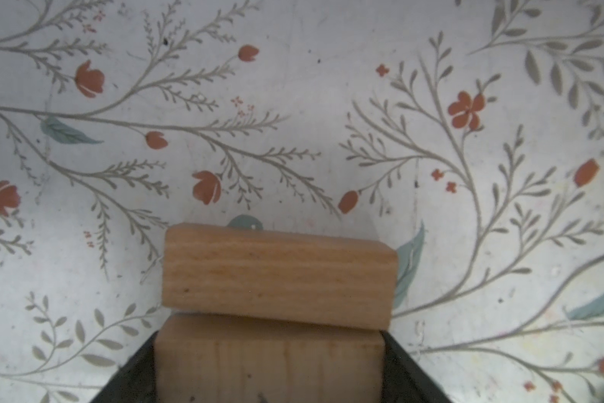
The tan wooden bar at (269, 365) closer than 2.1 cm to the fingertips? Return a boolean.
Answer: True
